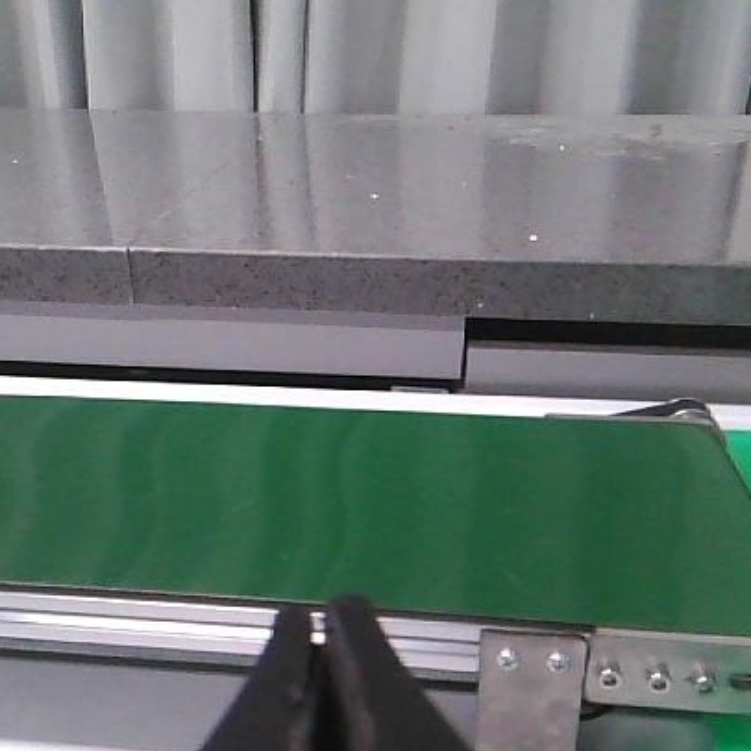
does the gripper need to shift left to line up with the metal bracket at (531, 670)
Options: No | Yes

No

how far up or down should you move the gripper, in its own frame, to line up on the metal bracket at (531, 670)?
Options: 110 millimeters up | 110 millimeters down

110 millimeters down

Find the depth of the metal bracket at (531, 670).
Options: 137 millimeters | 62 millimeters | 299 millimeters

299 millimeters

